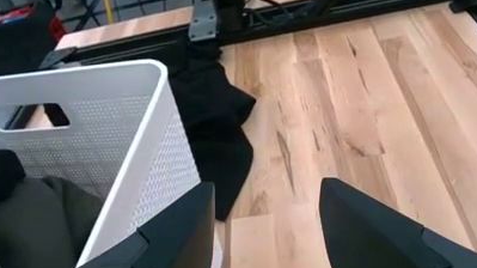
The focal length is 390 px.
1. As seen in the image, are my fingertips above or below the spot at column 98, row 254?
Above.
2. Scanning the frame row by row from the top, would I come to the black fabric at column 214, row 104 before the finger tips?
Yes.
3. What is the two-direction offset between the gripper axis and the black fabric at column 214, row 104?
Left by 1.6 inches / down by 3.2 inches.
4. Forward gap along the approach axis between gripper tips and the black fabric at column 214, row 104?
15.0 inches.
